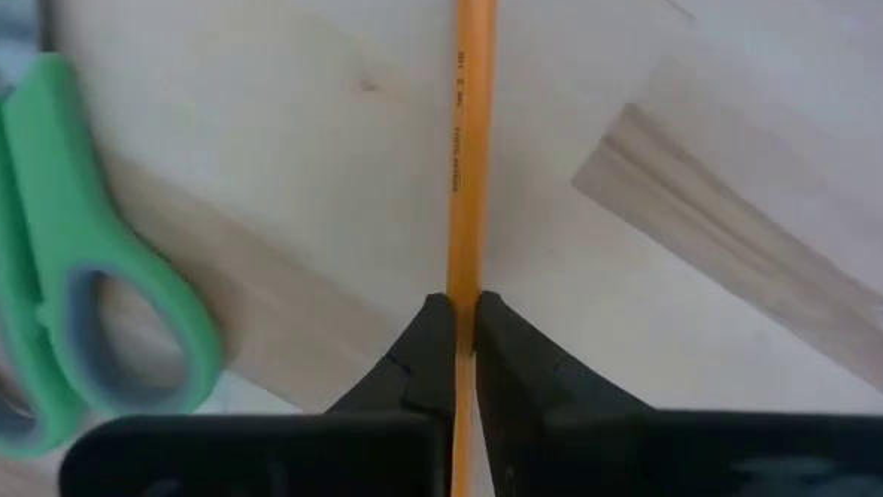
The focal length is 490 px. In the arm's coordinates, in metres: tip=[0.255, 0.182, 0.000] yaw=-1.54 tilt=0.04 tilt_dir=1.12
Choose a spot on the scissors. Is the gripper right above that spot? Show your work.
Scissors: at (20, 196)
Spot straight below the gripper: (453, 282)
Error right in the picture ≈ -0.101 m
Error up in the picture ≈ 0.024 m
Picture right, in the arm's axes = (cos(yaw), sin(yaw)) = (cos(-1.54), sin(-1.54)) = (0.031, -1.000)
Picture up, in the arm's axes = (-sin(yaw), cos(yaw)) = (1.000, 0.031)
Move = error right × picture right + error up × picture up = -0.101 × (0.031, -1.000) + 0.024 × (1.000, 0.031) = (0.021, 0.102) m
Goal = tip + move = (0.255, 0.182) + (0.021, 0.102) = (0.276, 0.284) m
Length of the move = √(0.021² + 0.102²) = 0.104 m
Lined up (within 0.02 m)? 0.104 ≥ 0.02, so no
